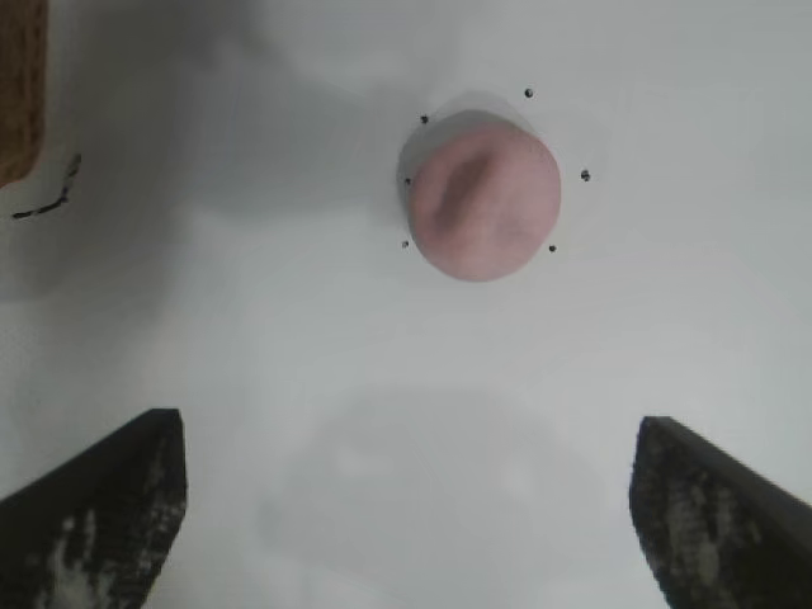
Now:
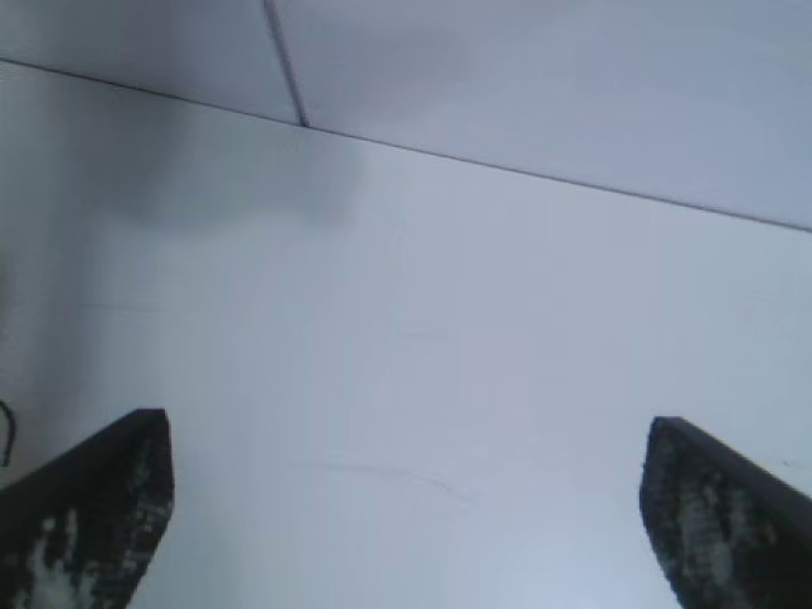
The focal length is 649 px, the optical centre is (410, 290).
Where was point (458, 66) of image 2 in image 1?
out of view
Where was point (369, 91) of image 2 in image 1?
out of view
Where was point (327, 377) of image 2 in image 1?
out of view
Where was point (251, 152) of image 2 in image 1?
out of view
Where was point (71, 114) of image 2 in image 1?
out of view
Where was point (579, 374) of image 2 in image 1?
out of view
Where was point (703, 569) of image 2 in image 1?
on the gripper
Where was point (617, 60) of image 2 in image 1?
out of view
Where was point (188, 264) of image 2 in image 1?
out of view
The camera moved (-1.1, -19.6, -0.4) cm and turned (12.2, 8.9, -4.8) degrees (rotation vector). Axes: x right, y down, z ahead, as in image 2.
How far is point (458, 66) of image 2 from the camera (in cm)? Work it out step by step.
In image 1: out of view, so can't triangulate
Depth ≈ 25.8 cm
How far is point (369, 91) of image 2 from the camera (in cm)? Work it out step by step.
In image 1: out of view, so can't triangulate
Depth ≈ 29.5 cm
